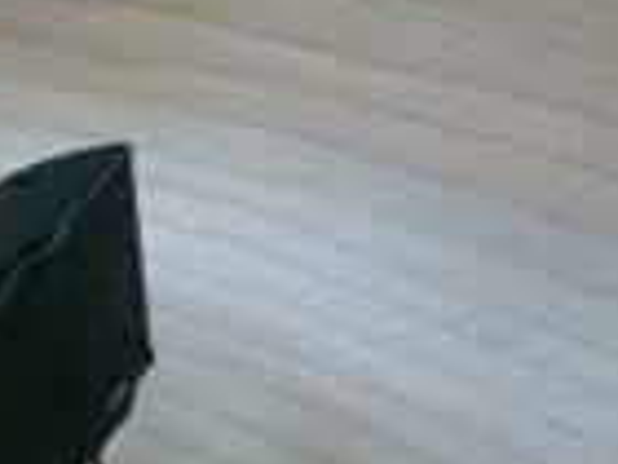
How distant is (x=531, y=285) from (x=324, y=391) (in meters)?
0.030

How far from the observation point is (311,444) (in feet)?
0.415

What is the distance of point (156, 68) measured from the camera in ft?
0.514

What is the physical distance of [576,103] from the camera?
0.132 metres

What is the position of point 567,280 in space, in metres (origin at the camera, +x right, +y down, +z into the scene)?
(0.034, 0.006, 0.123)

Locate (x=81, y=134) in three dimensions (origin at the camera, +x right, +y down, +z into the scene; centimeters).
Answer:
(-3.5, -1.6, 15.6)

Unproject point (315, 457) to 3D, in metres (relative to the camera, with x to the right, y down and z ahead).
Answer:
(0.001, 0.028, 0.126)

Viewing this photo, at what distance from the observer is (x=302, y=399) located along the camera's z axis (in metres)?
0.128

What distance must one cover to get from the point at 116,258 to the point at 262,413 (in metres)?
0.045

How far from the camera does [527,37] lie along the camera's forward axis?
0.461ft

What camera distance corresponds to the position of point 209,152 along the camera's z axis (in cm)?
14.6

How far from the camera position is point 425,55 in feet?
0.469

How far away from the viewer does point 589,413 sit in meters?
0.118

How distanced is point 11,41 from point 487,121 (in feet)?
0.272

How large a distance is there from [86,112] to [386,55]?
0.049m

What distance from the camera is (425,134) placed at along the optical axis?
136 mm

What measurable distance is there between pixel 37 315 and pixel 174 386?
56 millimetres
